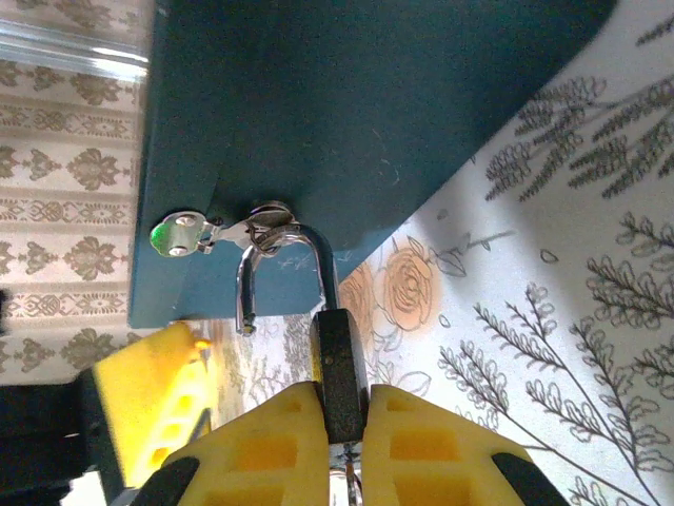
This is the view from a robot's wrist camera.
What's the z-distance of the blue starry-night tin located at [348, 95] from the camera?
A) 76 mm
B) 36 mm
Answer: A
Need depth of the padlock located at [339, 369] from the camera.
A) 152 mm
B) 84 mm
Answer: B
Is the gap between the camera and the hasp located at [184, 232] smaller than 70 mm?
A) No
B) Yes
Answer: A
